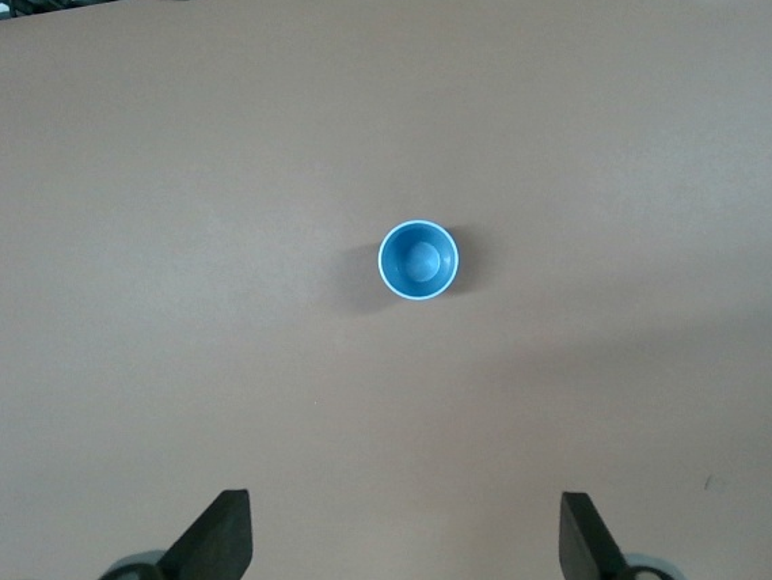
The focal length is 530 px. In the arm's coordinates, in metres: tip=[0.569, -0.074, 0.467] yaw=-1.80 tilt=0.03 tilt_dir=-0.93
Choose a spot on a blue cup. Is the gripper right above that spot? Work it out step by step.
Blue cup: at (417, 260)
Where the gripper would land: (422, 353)
Offset right in the image ≈ -0.002 m
Offset up in the image ≈ 0.108 m
Image right, in the arm's axes = (cos(yaw), sin(yaw)) = (cos(-1.80), sin(-1.80)) = (-0.227, -0.974)
Image up, in the arm's axes = (-sin(yaw), cos(yaw)) = (0.974, -0.227)
Move = offset right * image right + offset up * image up = -0.002 * (-0.227, -0.974) + 0.108 * (0.974, -0.227) = (0.106, -0.023) m
Goal = tip + move = (0.569, -0.074) + (0.106, -0.023) = (0.675, -0.097) m
Distance to move = sqrt(0.106^2 + (-0.023)^2) = 0.108 m
Lined up (within 0.02 m)? 0.108 >= 0.02, so no
